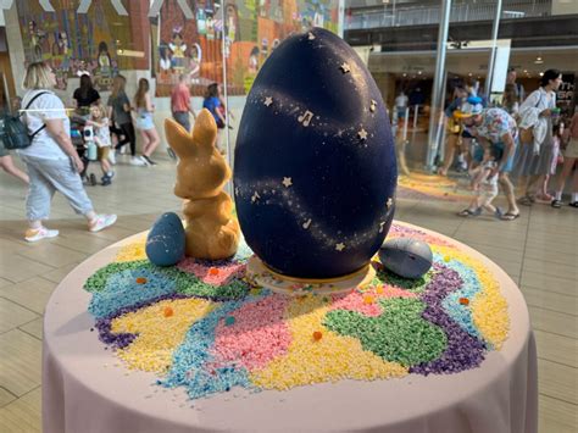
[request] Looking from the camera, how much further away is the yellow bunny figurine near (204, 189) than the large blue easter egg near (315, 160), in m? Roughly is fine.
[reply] 0.3
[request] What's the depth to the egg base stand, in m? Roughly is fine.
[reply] 1.6
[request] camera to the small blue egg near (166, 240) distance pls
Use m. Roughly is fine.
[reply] 1.7
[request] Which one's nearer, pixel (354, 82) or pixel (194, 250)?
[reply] pixel (354, 82)
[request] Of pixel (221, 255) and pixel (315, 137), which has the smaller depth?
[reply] pixel (315, 137)
